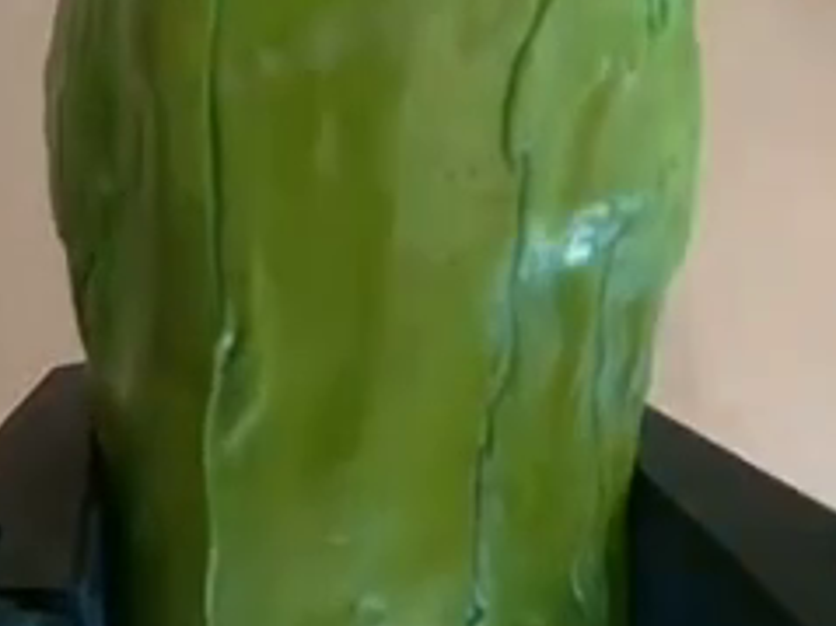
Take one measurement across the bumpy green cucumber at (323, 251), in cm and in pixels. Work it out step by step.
Actual span ≈ 4.3 cm
Opposite edges: (68, 251), (683, 251)
Apparent span = 683 − 68 = 615 px
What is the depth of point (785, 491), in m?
0.082
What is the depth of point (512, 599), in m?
0.080
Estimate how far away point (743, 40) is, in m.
0.299
